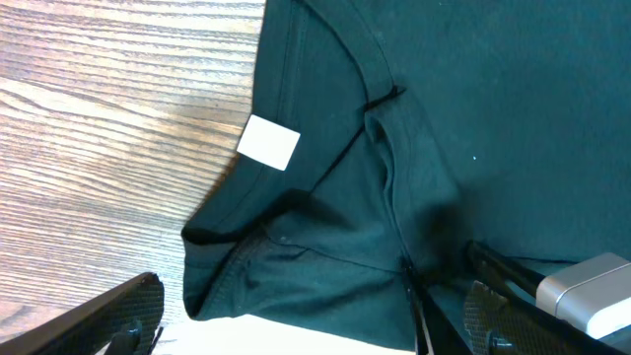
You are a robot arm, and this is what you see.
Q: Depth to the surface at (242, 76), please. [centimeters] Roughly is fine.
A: 21 centimeters
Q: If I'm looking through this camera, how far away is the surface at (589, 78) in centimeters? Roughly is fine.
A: 23 centimeters
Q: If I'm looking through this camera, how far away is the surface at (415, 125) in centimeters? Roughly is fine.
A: 22 centimeters
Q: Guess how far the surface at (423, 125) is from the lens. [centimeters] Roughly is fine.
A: 22 centimeters
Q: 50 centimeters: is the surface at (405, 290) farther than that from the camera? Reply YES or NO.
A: NO
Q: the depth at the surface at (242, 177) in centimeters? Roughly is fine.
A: 22 centimeters
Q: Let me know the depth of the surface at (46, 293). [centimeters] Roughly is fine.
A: 24 centimeters
